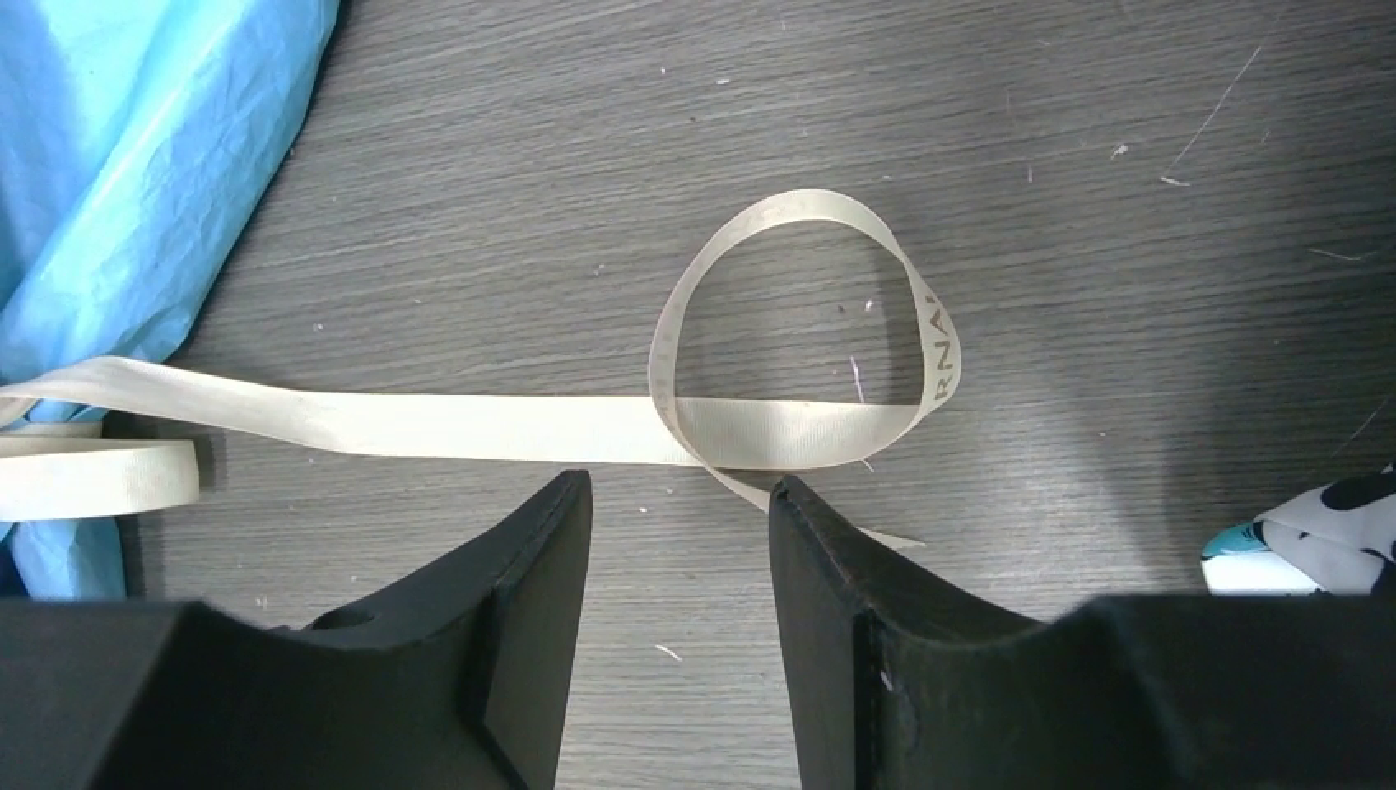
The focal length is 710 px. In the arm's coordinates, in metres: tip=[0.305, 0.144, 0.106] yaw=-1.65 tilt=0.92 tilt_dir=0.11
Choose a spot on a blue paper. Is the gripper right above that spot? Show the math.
Blue paper: pixel (152, 86)
Where the gripper would land: (745, 464)
Error right in the image ~ -0.192 m
Error up in the image ~ 0.126 m
Image right, in the arm's axes = (cos(yaw), sin(yaw)) = (cos(-1.65), sin(-1.65)) = (-0.079, -0.997)
Image up, in the arm's axes = (-sin(yaw), cos(yaw)) = (0.997, -0.079)
Move = error right * image right + error up * image up = -0.192 * (-0.079, -0.997) + 0.126 * (0.997, -0.079) = (0.141, 0.181) m
Target = tip + move = (0.305, 0.144) + (0.141, 0.181) = (0.446, 0.325) m
Length of the move = sqrt(0.141**2 + 0.181**2) = 0.229 m
Lined up (within 0.02 m)? 0.229 >= 0.02, so no
